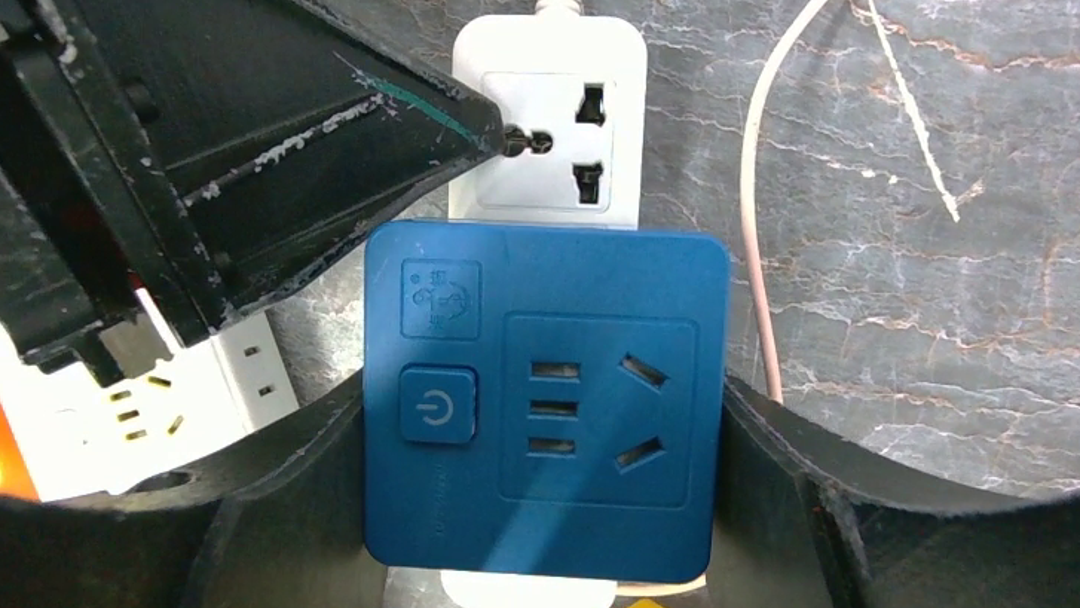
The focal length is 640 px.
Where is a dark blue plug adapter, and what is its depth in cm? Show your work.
Position in the image: (544, 330)
Endpoints: (364, 391), (719, 410)
Span in the image = √((719 − 364)² + (410 − 391)²) = 356 px
Physical span ≈ 5.8 cm
Depth = focal length × physical span / span in the image = 640 × 5.8 / 356 = 10.4 cm
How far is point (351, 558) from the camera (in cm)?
10.1
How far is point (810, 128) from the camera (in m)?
0.181
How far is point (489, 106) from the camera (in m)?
0.149
